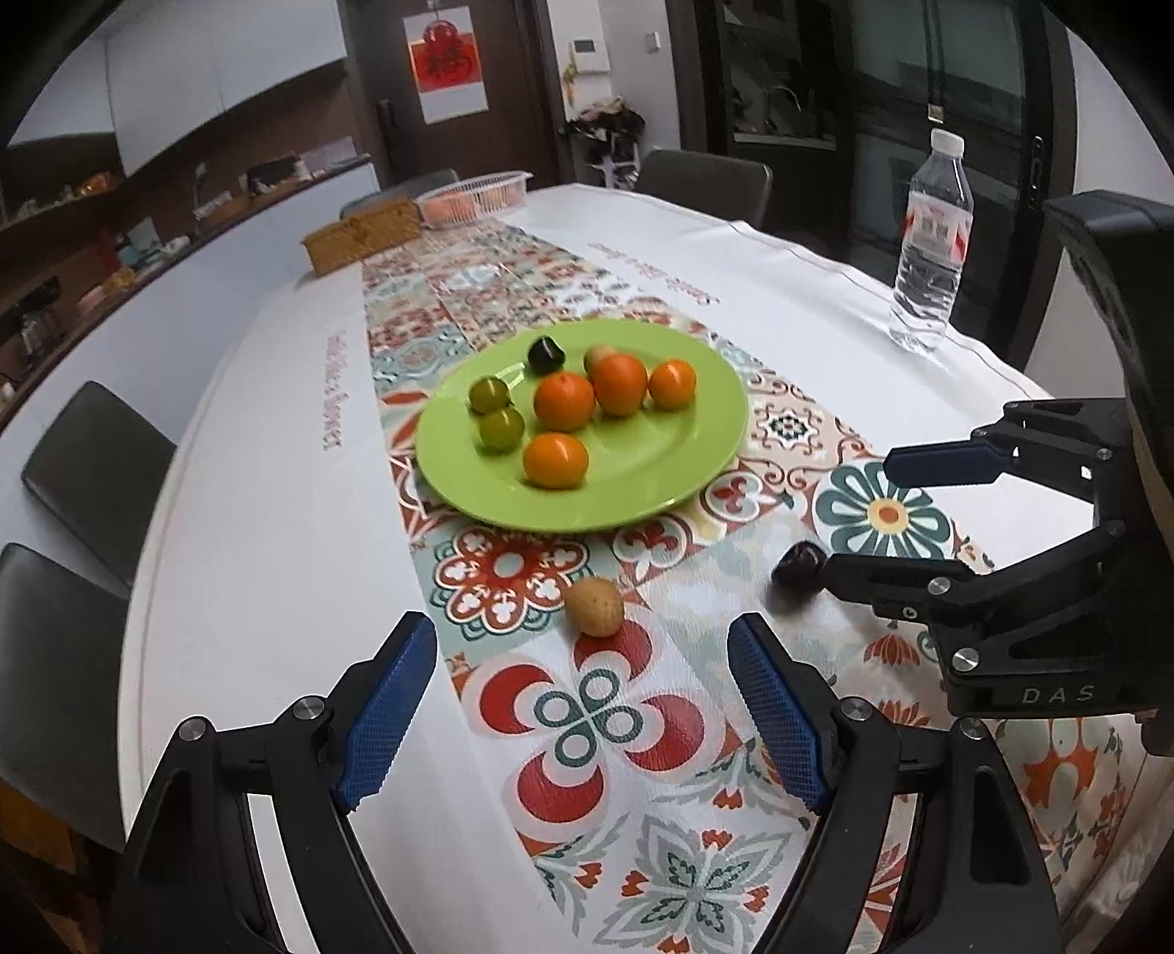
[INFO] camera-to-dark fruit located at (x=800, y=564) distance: 18.8 centimetres.
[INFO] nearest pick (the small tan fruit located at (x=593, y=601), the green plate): The small tan fruit.
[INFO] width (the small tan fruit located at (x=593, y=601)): 2.5 centimetres.
